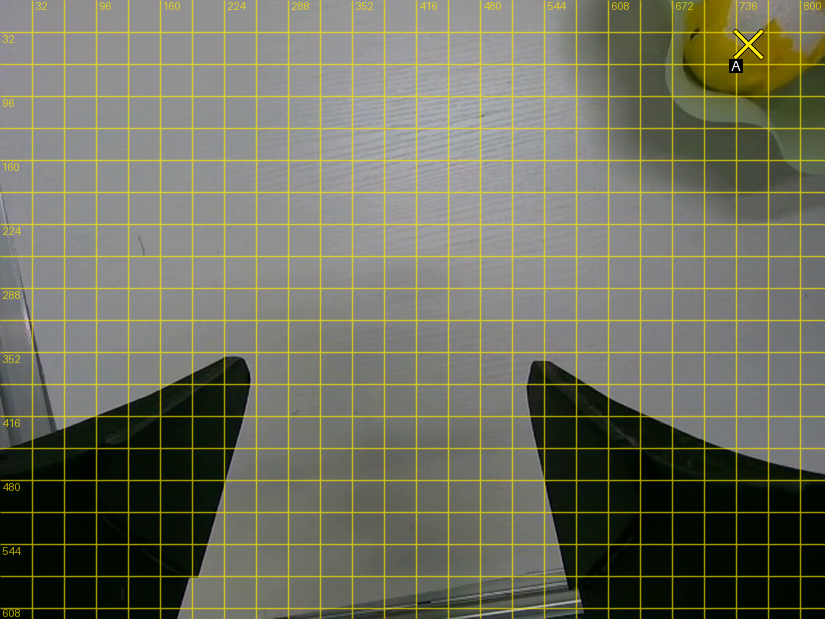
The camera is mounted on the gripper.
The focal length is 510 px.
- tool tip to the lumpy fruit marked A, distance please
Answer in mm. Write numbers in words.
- Two hundred sixty-three millimetres
